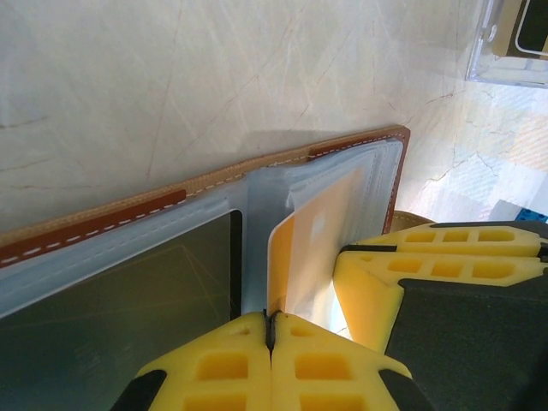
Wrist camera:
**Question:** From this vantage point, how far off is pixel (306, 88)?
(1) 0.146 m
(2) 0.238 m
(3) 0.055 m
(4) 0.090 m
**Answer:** (4) 0.090 m

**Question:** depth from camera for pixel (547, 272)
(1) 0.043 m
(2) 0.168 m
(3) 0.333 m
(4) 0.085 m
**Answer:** (4) 0.085 m

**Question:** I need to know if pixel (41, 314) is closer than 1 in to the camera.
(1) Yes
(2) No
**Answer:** (2) No

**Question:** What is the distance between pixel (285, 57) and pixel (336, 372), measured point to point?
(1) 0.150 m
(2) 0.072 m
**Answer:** (2) 0.072 m

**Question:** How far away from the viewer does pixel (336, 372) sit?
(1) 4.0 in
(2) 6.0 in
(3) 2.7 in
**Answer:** (3) 2.7 in

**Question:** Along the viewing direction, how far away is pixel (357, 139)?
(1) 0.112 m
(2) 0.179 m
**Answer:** (1) 0.112 m

